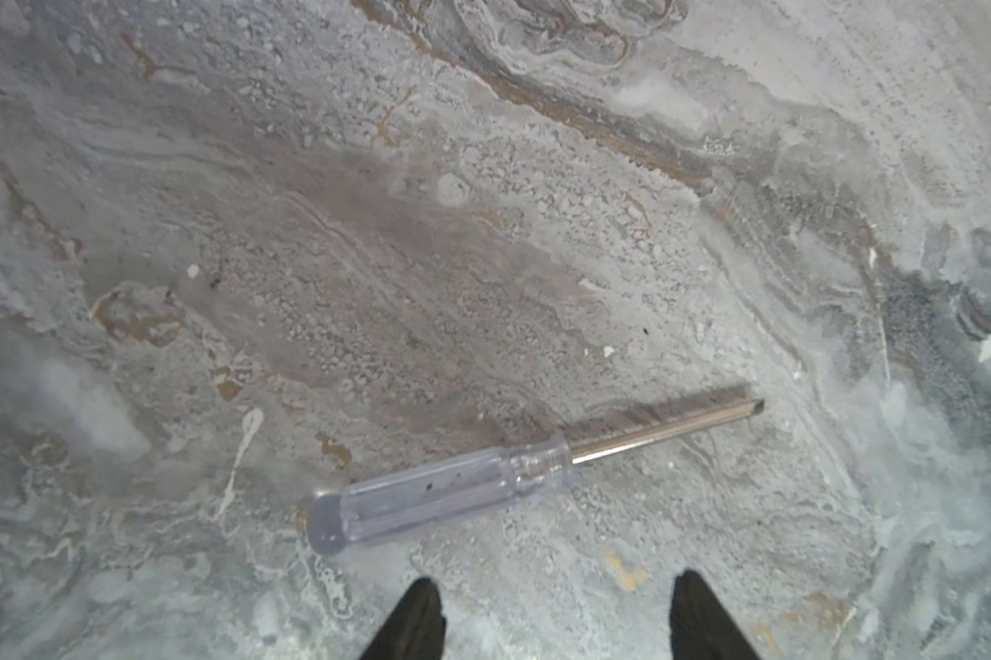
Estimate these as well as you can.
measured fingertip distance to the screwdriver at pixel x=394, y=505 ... 7 centimetres
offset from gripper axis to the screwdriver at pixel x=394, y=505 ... left: 5 centimetres; down: 3 centimetres
